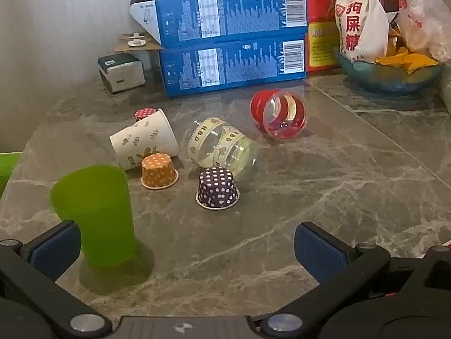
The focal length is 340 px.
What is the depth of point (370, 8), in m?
0.53
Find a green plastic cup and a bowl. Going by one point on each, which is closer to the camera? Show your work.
Green plastic cup: pixel (93, 196), depth ~ 31.8 cm
Bowl: pixel (376, 78), depth ~ 53.7 cm
Comparison: 31.8 < 53.7
Closer: green plastic cup
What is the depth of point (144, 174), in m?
0.42
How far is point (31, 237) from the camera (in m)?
0.36
